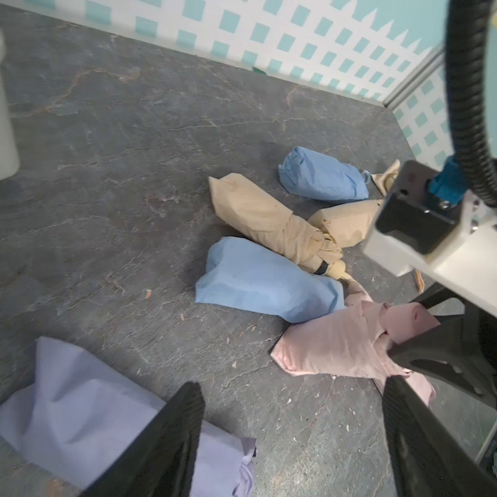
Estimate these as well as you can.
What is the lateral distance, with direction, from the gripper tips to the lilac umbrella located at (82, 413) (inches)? left 5.2 inches
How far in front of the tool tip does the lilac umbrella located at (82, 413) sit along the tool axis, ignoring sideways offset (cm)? 4.8 centimeters
